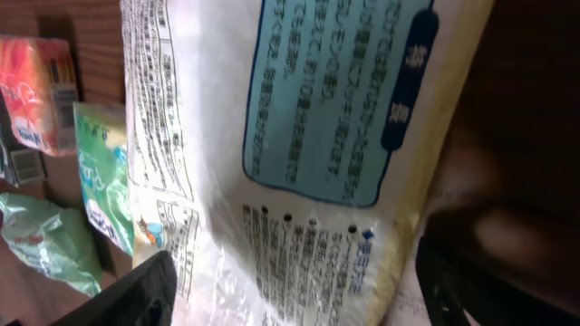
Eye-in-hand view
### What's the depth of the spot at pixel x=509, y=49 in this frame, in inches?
approx. 2.9in

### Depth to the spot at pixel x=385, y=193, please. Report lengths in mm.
approx. 65mm

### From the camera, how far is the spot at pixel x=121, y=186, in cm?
approx. 13.9cm

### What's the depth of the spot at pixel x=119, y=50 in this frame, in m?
approx. 0.164m

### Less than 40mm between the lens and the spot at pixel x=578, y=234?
no

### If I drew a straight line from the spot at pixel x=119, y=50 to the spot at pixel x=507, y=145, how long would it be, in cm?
approx. 18.5cm

